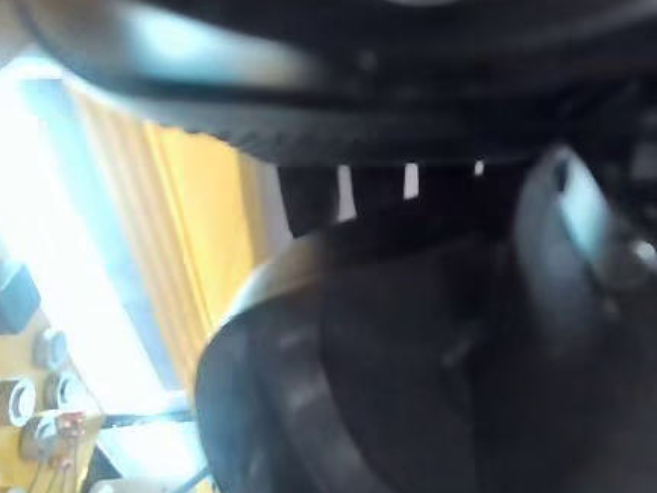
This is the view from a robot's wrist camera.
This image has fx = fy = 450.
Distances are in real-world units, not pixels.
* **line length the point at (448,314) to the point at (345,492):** 4 centimeters
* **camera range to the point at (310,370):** 8 centimeters
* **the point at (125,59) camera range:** 5 centimeters
